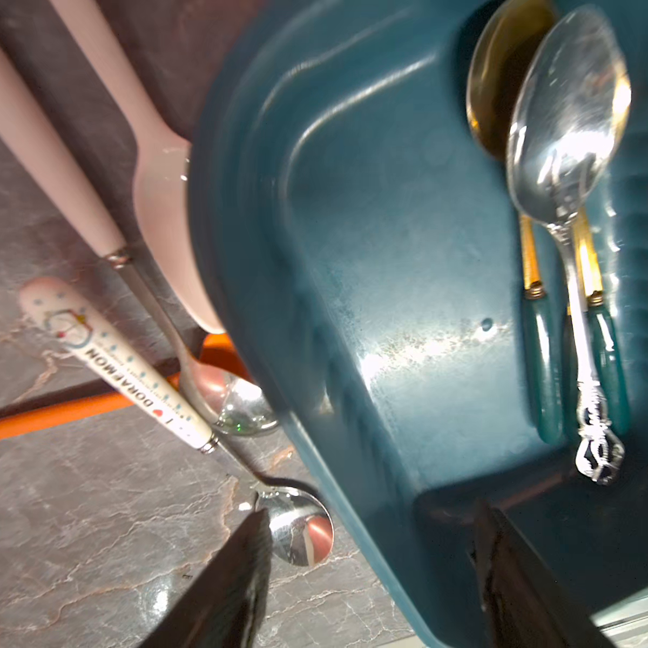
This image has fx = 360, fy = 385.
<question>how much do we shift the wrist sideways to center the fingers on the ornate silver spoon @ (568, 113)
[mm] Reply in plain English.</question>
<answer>About 67 millimetres to the right.</answer>
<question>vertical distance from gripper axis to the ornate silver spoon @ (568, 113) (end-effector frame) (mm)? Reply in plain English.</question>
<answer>About 91 millimetres up.</answer>
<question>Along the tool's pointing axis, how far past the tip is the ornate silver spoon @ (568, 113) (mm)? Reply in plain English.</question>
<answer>Roughly 80 millimetres.</answer>
